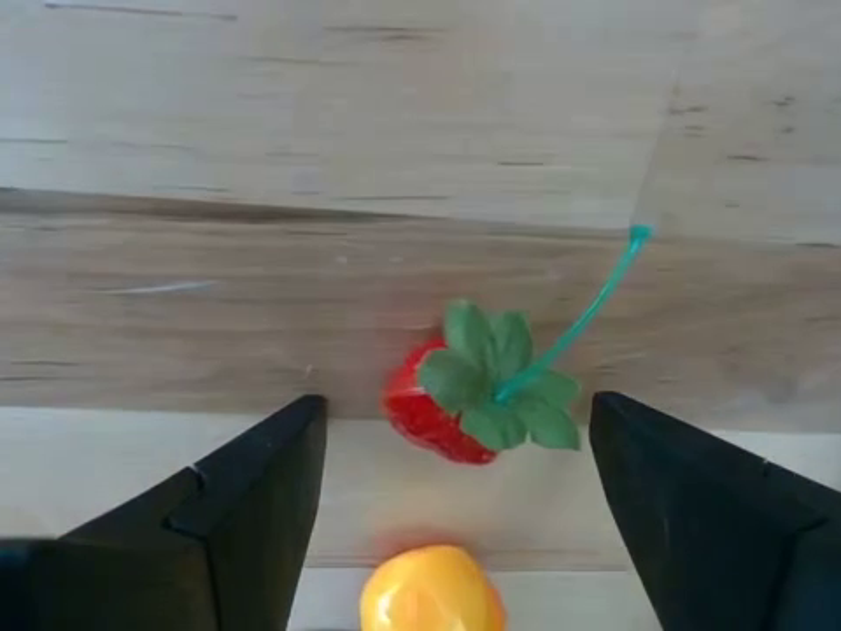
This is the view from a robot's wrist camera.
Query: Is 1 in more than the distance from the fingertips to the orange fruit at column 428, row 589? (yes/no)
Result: No.
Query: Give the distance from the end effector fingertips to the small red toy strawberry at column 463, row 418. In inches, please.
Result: 0.6 in.
